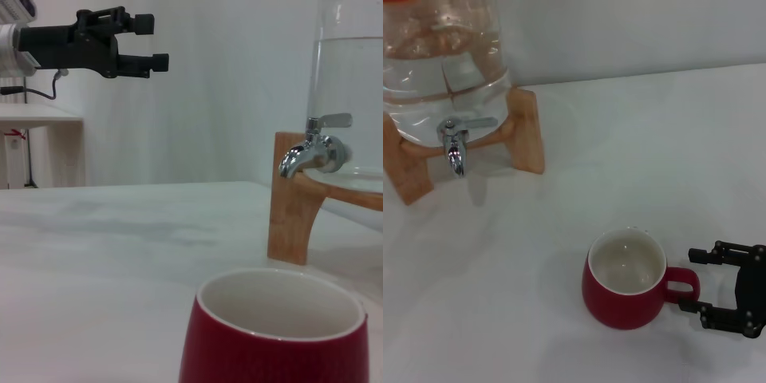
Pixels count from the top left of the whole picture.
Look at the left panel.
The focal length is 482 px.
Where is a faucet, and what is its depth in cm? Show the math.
Pixel: (314, 149)
Edges: (312, 117), (318, 170)
Apparent span = √((318 - 312)² + (170 - 117)²) = 53 px
Physical span ≈ 4.8 cm
Distance = focal length · physical span / apparent span = 482 · 4.8 / 53 = 43.7 cm
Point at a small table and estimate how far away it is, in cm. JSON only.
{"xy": [19, 115], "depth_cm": 226.3}
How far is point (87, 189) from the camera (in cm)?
81.9
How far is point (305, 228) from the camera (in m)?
0.524
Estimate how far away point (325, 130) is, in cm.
43.7
